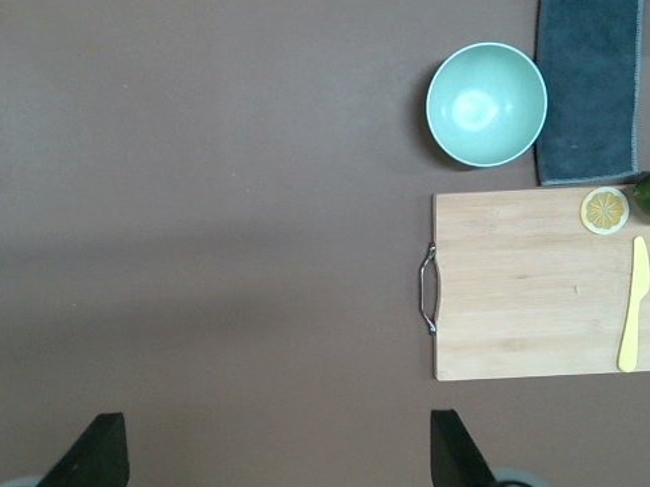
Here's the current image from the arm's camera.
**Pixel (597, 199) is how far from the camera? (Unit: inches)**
Looking through the camera, pixel (597, 199) is about 24.5 inches away.

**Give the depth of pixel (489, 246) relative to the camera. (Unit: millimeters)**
In this image, the depth of pixel (489, 246) is roughly 630 millimeters.

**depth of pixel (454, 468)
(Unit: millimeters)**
Seen from the camera, pixel (454, 468) lies at a depth of 122 millimeters.

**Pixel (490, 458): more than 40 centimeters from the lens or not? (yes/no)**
yes

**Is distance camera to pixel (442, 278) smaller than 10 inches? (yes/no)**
no

